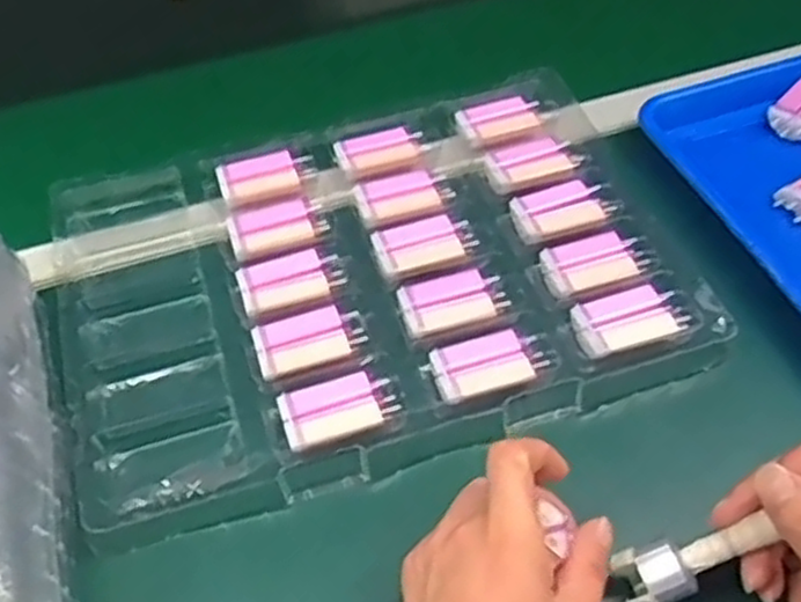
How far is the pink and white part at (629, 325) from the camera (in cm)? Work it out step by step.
Edge pixels: (580, 346), (687, 315)
Real size ≈ 7.2 cm
Apparent size = √((687 - 580)² + (346 - 315)²) = 111 px
Focal length ≈ 830 px
Depth = focal length × real size / apparent size = 830 × 7.2 / 111 = 53.8 cm
